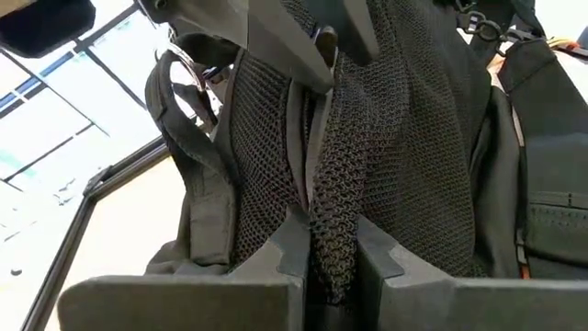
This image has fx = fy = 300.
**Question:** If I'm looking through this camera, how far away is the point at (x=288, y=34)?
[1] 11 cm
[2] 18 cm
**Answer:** [1]

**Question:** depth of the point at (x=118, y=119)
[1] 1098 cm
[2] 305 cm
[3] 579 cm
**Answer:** [2]

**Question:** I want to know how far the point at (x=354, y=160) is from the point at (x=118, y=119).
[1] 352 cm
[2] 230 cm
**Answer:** [1]

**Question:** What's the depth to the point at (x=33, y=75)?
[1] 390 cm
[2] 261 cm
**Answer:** [2]

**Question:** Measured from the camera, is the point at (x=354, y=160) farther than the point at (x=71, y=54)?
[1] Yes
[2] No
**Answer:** [2]

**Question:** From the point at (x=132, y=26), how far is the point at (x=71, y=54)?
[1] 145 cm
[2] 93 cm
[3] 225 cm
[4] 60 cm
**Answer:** [4]

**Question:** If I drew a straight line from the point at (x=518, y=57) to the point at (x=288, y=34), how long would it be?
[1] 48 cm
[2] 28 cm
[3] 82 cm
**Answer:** [2]

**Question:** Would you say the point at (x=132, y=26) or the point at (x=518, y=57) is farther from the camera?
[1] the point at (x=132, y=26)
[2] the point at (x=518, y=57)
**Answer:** [1]

